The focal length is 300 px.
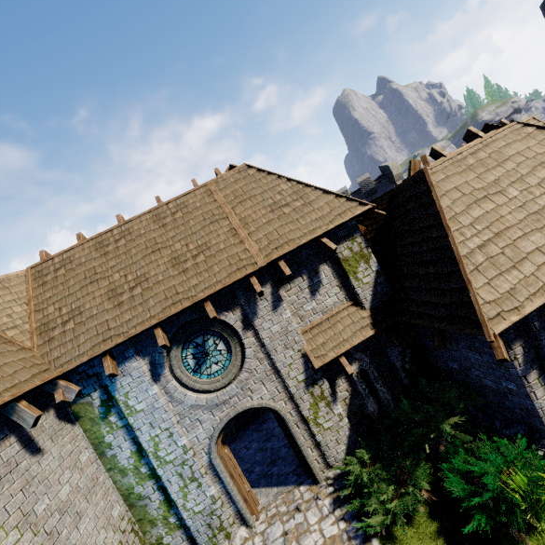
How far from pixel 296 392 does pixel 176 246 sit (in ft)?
17.0

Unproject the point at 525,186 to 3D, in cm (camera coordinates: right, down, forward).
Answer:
(572, -193, 667)

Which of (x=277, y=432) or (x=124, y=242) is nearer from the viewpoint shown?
(x=124, y=242)

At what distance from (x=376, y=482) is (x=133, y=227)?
9.18 m

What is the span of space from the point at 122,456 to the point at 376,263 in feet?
27.5

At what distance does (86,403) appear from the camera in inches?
293

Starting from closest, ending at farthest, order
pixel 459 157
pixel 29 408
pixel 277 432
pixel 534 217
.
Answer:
pixel 29 408 < pixel 534 217 < pixel 459 157 < pixel 277 432

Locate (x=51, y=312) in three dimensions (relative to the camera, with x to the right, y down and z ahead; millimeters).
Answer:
(-5779, 1053, 7879)

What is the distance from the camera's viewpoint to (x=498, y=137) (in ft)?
25.0

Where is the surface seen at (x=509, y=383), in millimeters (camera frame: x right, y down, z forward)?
(4926, 2308, 6100)

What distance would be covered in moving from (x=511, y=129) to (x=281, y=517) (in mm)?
11647

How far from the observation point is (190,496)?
7.47 m

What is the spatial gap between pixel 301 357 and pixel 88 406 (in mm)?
5509

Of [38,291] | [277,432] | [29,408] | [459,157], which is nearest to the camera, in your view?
[29,408]

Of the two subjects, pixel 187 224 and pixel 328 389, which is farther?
pixel 187 224

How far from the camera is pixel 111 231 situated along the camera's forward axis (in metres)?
9.13

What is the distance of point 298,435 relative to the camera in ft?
25.9

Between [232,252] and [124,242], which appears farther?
[124,242]

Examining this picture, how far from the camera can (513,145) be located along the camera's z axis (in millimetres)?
7417

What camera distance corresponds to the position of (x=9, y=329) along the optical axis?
7.47 m

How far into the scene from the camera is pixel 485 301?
5475mm

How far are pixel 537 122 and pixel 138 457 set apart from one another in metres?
17.3

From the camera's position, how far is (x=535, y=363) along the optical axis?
5.78 m
